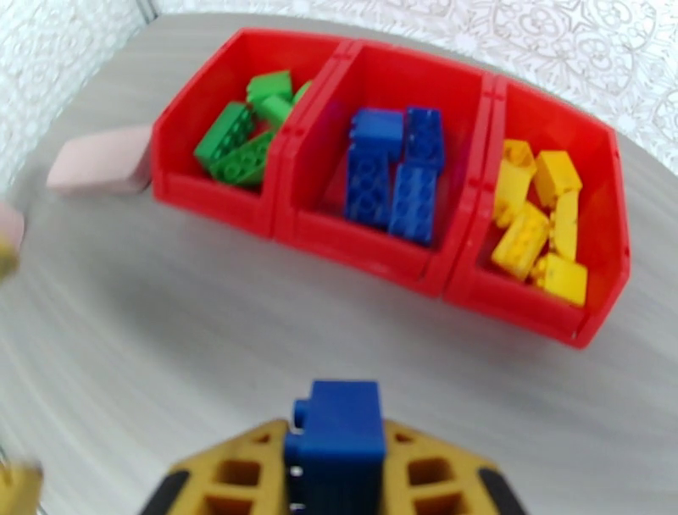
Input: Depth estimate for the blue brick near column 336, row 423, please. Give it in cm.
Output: 7.8cm
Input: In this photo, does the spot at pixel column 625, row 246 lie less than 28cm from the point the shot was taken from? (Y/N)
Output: Y
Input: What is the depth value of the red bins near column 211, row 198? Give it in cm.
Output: 25.2cm
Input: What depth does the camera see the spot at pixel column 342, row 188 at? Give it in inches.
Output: 11.2in
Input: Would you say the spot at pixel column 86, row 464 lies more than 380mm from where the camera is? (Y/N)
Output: N
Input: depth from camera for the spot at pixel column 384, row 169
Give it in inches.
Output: 10.6in
